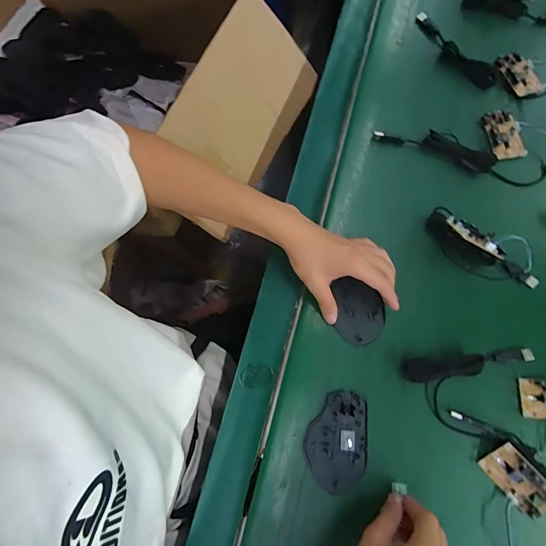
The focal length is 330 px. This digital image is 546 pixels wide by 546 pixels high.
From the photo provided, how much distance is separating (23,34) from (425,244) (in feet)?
2.971

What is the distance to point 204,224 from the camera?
1.670 feet

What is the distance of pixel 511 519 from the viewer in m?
0.395

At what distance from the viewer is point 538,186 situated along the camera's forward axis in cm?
49.8

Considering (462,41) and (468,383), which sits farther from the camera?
(462,41)

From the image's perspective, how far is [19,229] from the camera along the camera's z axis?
8.20 inches

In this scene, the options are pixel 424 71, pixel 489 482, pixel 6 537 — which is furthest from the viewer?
pixel 424 71

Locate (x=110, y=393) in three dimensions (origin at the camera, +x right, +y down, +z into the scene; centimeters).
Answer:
(-13.6, 10.0, 27.9)

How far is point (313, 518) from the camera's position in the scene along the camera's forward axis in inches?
15.17

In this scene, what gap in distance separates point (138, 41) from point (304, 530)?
0.898m

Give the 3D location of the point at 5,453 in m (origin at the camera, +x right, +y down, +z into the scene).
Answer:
(-0.138, 0.093, 0.174)

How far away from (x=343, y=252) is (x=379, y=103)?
0.285 meters

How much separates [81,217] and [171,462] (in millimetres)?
301

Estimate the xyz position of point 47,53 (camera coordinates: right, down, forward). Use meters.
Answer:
(-0.469, -0.457, 0.683)

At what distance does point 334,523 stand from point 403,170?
473 millimetres

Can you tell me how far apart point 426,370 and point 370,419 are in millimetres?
95

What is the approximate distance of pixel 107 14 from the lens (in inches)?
26.85

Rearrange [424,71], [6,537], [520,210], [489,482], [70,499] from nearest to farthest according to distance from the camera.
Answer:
[6,537], [70,499], [489,482], [520,210], [424,71]

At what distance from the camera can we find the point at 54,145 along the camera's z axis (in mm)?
264

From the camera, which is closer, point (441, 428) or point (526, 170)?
point (441, 428)

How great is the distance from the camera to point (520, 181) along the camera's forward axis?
0.496m

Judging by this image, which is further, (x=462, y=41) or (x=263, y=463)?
(x=462, y=41)

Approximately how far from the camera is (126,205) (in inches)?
13.08
